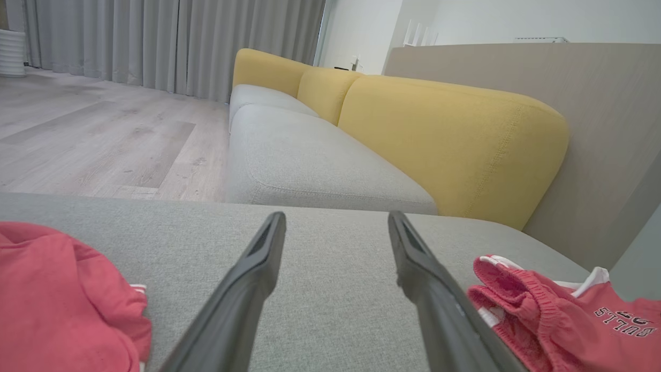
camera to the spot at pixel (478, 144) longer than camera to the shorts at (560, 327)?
yes
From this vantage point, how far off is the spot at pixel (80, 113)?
approx. 163.4 centimeters
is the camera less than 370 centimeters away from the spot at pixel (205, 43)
yes
